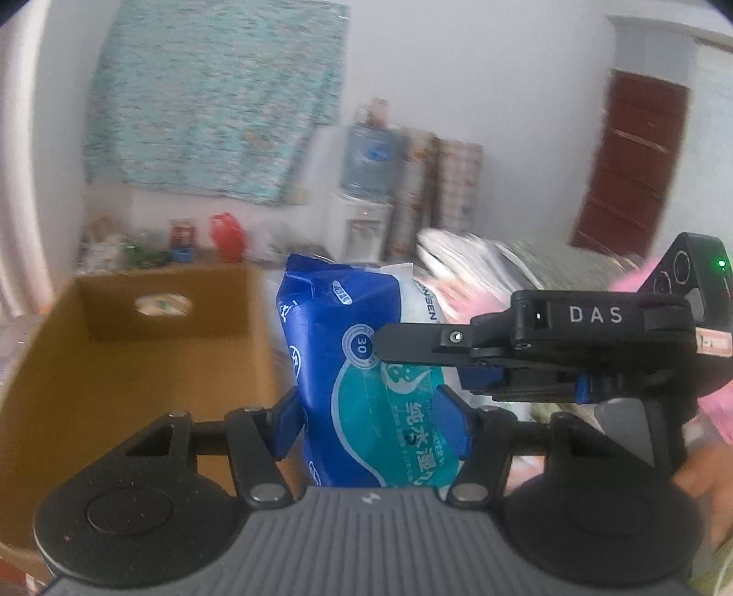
**Question:** Which of point (216, 198) and the open cardboard box at (115, 366) is at the front, depth-wise?
**Answer:** open cardboard box at (115, 366)

**Question:** how far away is point (392, 115) from the camera in this shot
Answer in feet. Roughly is fine. Digits only.
**Answer:** 6

**Question:** Work out how far point (473, 206) is from the camera's viewpoint. Answer in feet. Roughly is fine. Digits only.
**Answer:** 6

**Question:** Let me know the depth of point (547, 88). Answer in feet. Roughly is fine. Digits only.
**Answer:** 6

**Question:** Distance of point (597, 185) from the lens, in feet? Roughly is fine. Digits only.
**Answer:** 7

**Question:** Looking at this photo, what's the depth of point (139, 65), in feet? Roughly is fine. Digits only.
**Answer:** 4

**Question:** Camera distance of point (581, 284), in feet? Roughly is fine. Digits only.
**Answer:** 2

